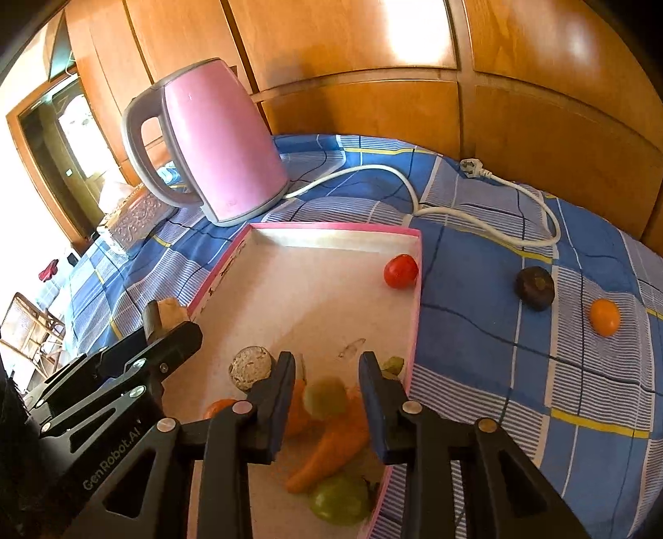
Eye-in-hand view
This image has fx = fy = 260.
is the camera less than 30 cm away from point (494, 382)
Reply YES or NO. YES
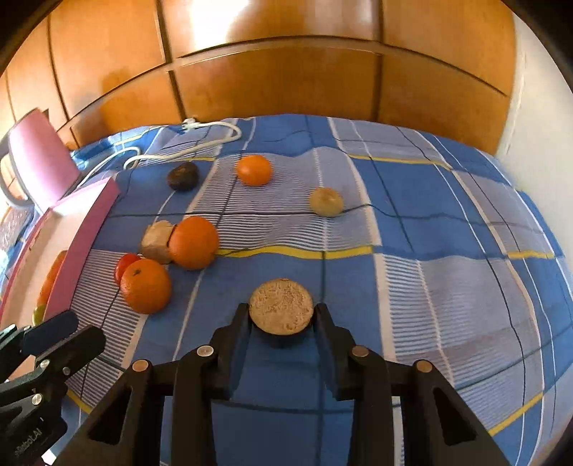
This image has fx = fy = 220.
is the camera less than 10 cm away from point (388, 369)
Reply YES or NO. YES
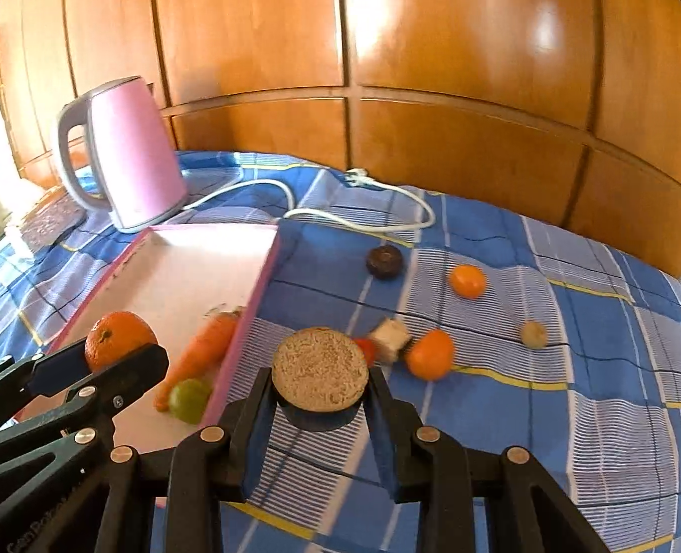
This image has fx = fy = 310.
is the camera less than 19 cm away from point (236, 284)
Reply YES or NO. NO
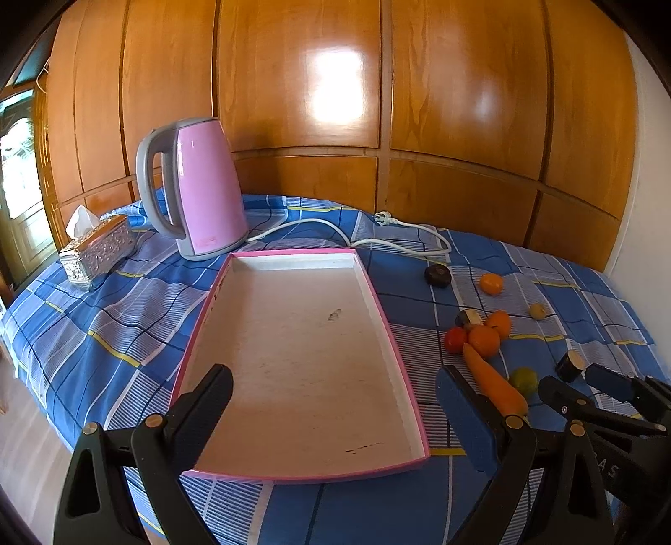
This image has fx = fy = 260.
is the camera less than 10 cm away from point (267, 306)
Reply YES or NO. NO
